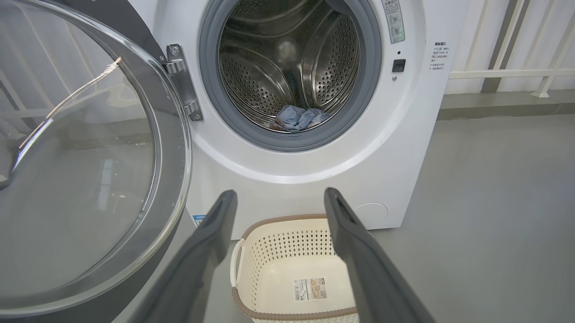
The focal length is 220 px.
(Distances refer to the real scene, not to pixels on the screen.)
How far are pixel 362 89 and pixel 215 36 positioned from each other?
0.874 ft

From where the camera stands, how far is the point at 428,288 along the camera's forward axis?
0.463m

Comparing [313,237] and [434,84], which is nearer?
[434,84]

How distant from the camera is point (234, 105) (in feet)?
1.374

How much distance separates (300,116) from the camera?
52.0 cm

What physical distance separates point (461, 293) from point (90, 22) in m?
0.742

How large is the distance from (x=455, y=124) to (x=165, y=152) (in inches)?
51.56

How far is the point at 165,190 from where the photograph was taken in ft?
0.928

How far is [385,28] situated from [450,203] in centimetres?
59.1

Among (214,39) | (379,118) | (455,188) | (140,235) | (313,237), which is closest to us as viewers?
(140,235)

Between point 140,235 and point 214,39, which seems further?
point 214,39

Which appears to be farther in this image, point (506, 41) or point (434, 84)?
point (506, 41)

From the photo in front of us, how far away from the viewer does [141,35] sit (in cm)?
27.0

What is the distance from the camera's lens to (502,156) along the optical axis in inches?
32.70

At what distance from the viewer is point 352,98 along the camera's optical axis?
413 millimetres

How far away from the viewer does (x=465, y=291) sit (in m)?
0.448

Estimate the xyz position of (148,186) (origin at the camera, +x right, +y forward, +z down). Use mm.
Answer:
(-189, 297, 41)

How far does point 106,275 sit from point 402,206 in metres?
0.576

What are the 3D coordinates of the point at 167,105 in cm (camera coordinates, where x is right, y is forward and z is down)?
(-13.7, 25.2, -6.1)

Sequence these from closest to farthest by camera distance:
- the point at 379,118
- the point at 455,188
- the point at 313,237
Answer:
the point at 379,118, the point at 313,237, the point at 455,188

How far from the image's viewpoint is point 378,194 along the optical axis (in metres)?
0.518

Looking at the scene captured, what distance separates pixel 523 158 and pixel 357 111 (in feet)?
2.944

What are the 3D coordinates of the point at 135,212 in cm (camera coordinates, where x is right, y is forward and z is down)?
(-19.6, 28.2, 7.3)
